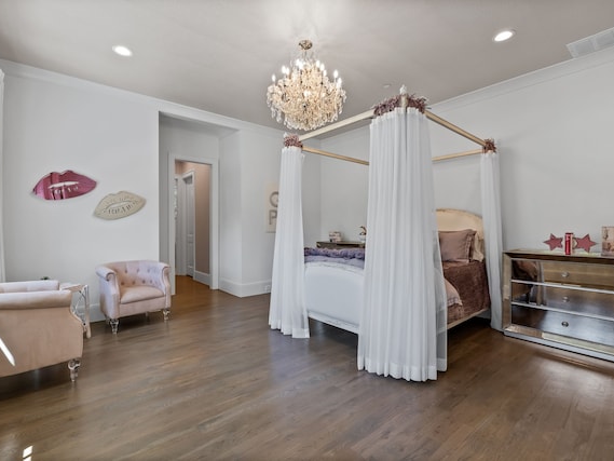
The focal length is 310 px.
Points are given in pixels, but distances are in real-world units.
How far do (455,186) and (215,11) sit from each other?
3842 millimetres

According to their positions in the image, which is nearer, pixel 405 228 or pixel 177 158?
pixel 405 228

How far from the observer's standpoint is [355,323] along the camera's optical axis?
3.11 metres

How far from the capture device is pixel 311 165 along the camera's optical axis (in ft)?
22.0

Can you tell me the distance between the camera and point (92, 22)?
2.75m

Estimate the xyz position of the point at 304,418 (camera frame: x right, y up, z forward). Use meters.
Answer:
(-0.02, -1.24, 2.02)

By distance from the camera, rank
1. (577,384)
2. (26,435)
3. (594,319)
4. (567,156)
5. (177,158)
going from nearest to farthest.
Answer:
(26,435)
(577,384)
(594,319)
(567,156)
(177,158)

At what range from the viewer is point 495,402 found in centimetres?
221

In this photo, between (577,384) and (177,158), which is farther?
(177,158)

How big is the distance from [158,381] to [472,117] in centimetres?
498

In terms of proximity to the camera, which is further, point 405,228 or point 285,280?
point 285,280

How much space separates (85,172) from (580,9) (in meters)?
5.54

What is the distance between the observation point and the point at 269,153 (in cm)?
592

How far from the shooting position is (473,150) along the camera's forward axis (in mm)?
4187

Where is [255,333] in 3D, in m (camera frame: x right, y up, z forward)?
(-0.62, -1.22, 3.61)

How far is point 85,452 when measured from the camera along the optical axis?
168cm

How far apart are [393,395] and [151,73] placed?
4305mm

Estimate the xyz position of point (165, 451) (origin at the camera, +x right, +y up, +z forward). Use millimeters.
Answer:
(-794, -1240, 1700)

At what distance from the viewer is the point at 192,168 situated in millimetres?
7407

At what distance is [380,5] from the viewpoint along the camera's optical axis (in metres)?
2.57

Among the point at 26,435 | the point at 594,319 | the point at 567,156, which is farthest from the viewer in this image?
the point at 567,156

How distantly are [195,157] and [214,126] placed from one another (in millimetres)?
769

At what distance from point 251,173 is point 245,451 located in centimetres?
463
